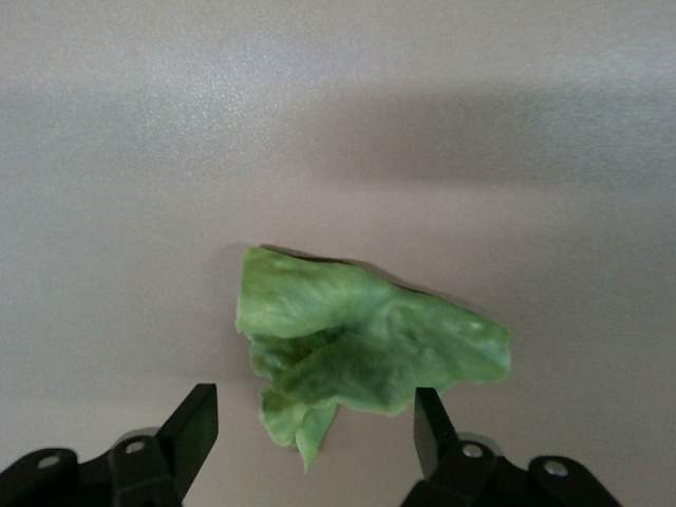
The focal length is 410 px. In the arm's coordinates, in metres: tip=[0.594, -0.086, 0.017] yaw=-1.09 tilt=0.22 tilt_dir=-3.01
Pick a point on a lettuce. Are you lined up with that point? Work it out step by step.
Lettuce: at (359, 349)
Spot straight below the gripper: (317, 403)
Gap right in the image ≈ 0.018 m
Gap up in the image ≈ 0.021 m
Image right, in the arm's axes = (cos(yaw), sin(yaw)) = (cos(-1.09), sin(-1.09)) = (0.462, -0.887)
Image up, in the arm's axes = (-sin(yaw), cos(yaw)) = (0.887, 0.462)
Move = gap right · image right + gap up · image up = 0.018 · (0.462, -0.887) + 0.021 · (0.887, 0.462) = (0.027, -0.006) m
Goal = tip + move = (0.594, -0.086) + (0.027, -0.006) = (0.621, -0.092) m
Distance to move = √(0.027² + (-0.006)²) = 0.028 m
Lined up (within 0.02 m)? 0.028 ≥ 0.02, so no
